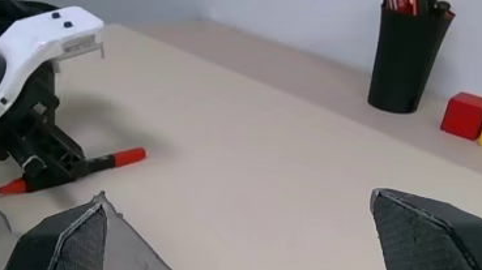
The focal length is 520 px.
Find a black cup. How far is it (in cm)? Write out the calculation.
Location: (393, 76)
Endpoints: (402, 112), (417, 15)
Apparent size = sqrt((417 - 402)**2 + (112 - 15)**2) = 98 px
Real size ~ 11.4 cm
Distance = focal length * real size / apparent size = 520 * 11.4 / 98 = 60.5 cm
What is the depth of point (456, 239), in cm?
7.4
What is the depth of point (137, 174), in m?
0.430
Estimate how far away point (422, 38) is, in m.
0.573
